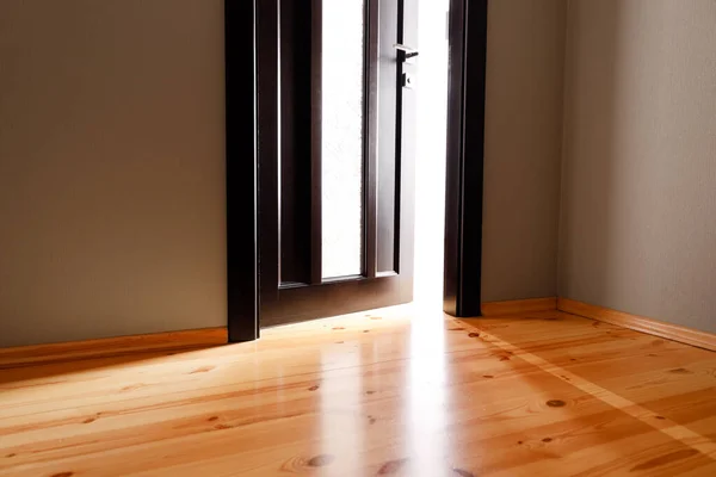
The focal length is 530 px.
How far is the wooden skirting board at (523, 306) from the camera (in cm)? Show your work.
Edge pixels: (481, 310), (556, 302)
True size ≈ 32.4 cm
Size in pixels = sqrt((556 - 481)^2 + (310 - 302)^2) = 75 px
Distance = focal length * true size / size in pixels = 530 * 32.4 / 75 = 229.0 cm
